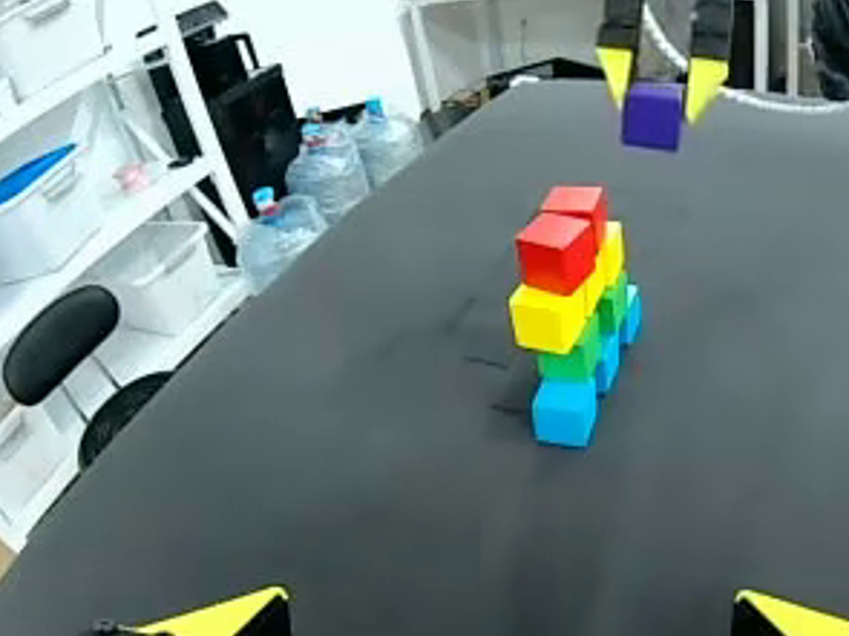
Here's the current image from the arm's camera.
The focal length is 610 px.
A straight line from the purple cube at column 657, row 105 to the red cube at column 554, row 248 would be 0.096 m long.
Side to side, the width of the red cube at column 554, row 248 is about 0.043 m.
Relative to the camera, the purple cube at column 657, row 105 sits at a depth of 0.287 m.
